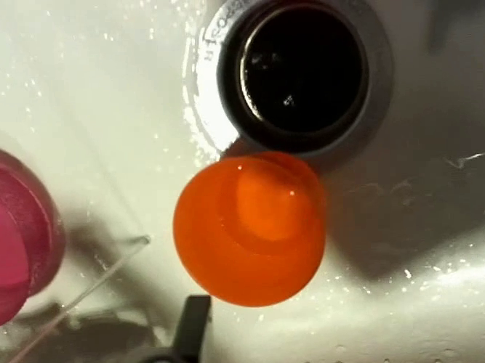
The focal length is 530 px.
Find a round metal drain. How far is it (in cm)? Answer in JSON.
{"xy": [290, 91], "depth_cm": 31.6}
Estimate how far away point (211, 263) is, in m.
0.288
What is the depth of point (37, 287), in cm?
38.3
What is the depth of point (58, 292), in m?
0.400
